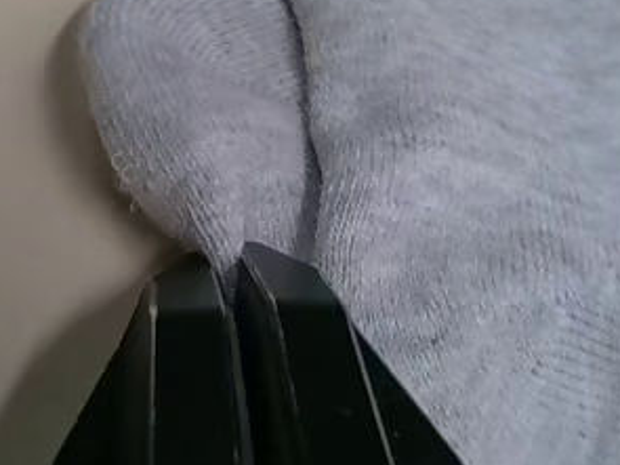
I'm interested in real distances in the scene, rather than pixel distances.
distance from the spot at column 57, row 182 to the spot at column 114, row 205 is roughly 0.008 m
The camera is separated from the spot at column 3, row 53 by 0.102 m.
From where the picture was taken, the spot at column 539, row 291 is about 0.108 m away.
The range from the camera to the spot at column 511, row 137 is 0.119 m.
Measured in 3D, the distance from the spot at column 511, row 137 to the spot at column 3, row 53 is 0.070 m.
Judging by eye, the spot at column 114, row 205 is 0.103 m from the camera.
The estimated distance from the spot at column 539, row 291 to the spot at column 154, row 224 is 0.049 m.
